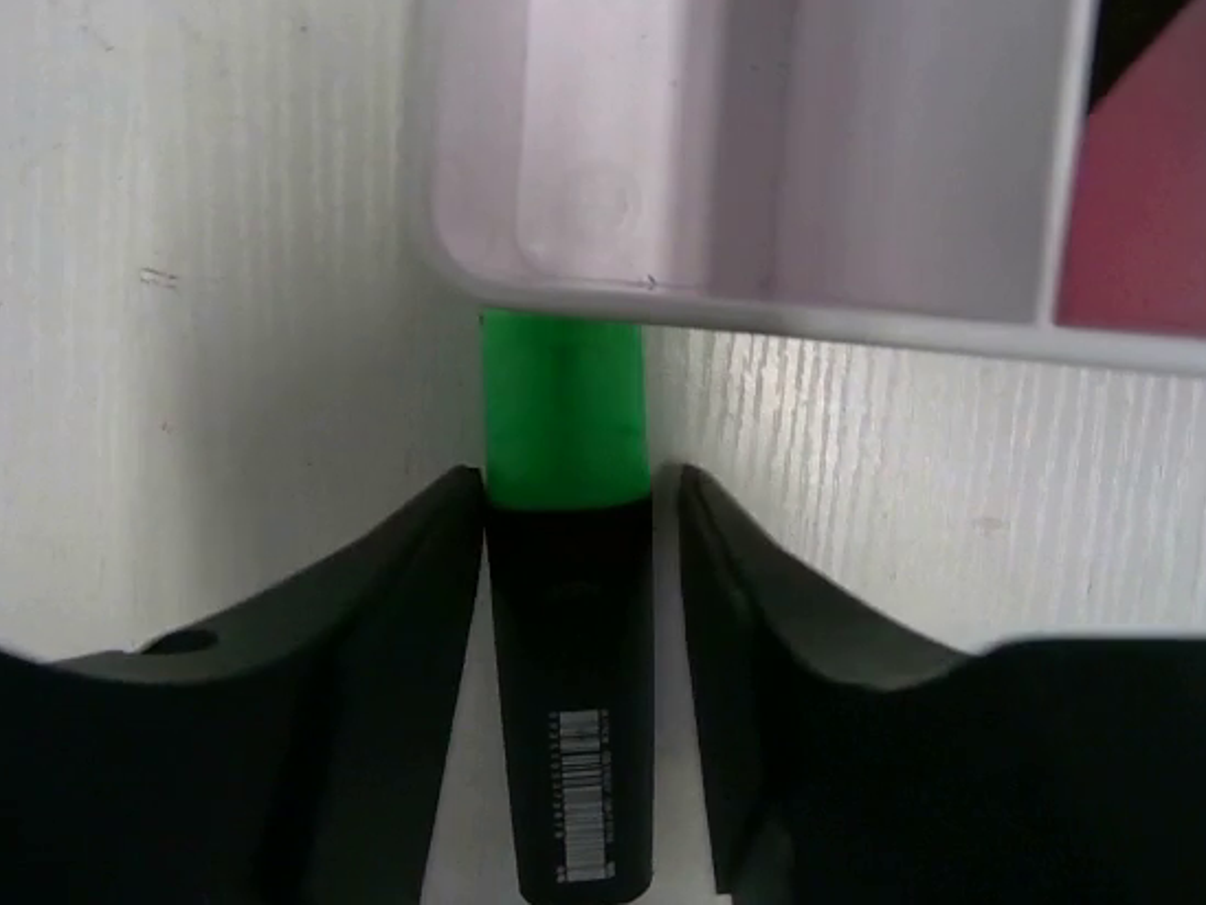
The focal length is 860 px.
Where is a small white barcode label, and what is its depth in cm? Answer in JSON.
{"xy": [587, 851], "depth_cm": 14.5}
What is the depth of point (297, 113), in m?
0.142
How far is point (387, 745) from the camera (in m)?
0.086
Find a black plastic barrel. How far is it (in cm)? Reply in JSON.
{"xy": [563, 622], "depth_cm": 13.7}
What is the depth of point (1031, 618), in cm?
15.5
